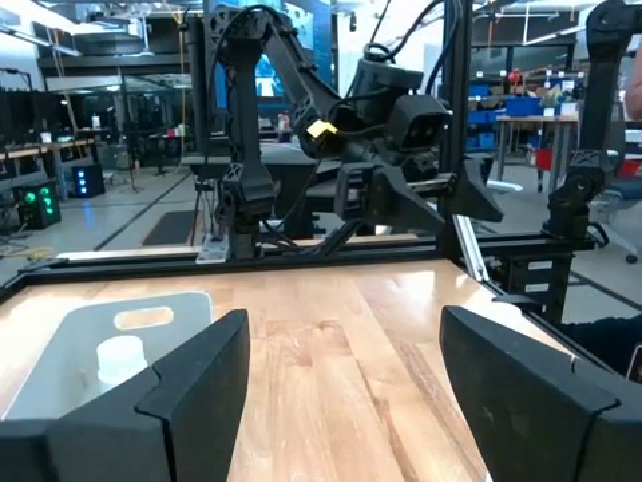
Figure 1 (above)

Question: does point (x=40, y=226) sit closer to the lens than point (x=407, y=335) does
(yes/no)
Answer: no

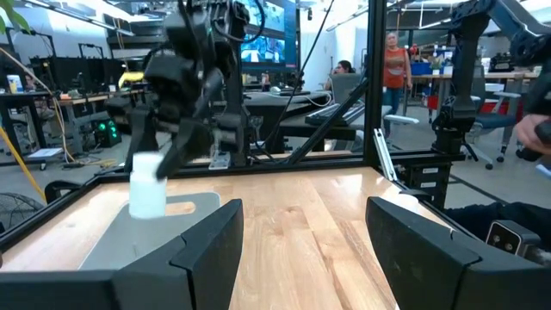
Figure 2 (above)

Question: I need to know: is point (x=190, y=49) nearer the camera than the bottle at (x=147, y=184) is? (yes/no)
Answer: no

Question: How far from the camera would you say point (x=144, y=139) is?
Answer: It's 34 cm away.

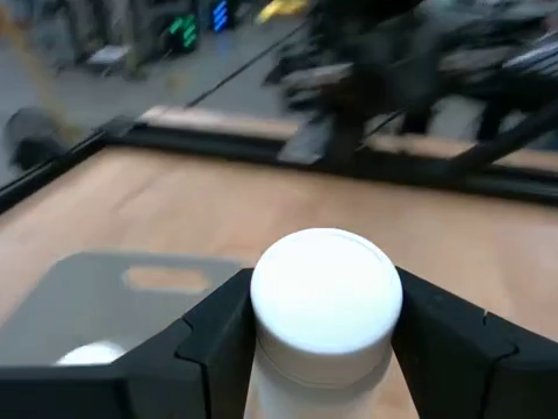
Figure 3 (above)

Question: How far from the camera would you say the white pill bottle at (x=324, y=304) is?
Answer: Around 8 cm.

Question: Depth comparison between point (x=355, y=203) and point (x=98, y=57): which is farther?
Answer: Point (x=98, y=57) is farther.

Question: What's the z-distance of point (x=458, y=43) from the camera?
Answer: The camera is 29 cm from point (x=458, y=43).

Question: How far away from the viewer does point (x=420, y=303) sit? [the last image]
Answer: It's roughly 8 cm from the lens.

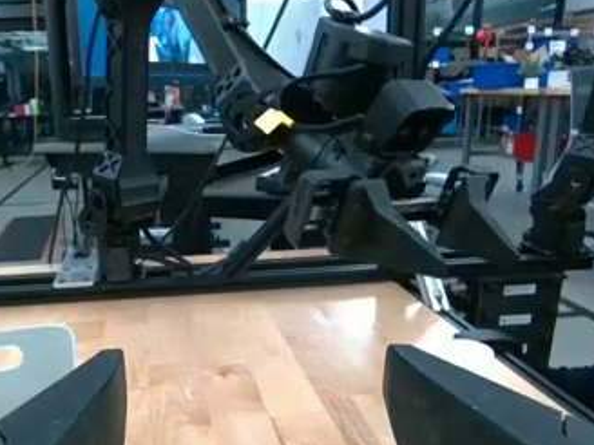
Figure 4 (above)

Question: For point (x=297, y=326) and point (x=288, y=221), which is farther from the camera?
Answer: That's point (x=297, y=326).

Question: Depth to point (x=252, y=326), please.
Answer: Roughly 63 cm from the viewpoint.

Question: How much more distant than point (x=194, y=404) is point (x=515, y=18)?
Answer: About 463 cm further away.

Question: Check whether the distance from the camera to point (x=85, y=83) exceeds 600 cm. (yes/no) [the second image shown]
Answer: no

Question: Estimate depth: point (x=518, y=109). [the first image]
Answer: Somewhere near 392 cm.

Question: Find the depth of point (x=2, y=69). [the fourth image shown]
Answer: Approximately 450 cm.

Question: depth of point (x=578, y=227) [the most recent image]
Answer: 82 cm, roughly.

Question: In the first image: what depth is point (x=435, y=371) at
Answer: Somewhere near 44 cm.

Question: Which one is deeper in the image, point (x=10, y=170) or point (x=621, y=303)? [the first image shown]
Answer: Point (x=10, y=170) is further away.

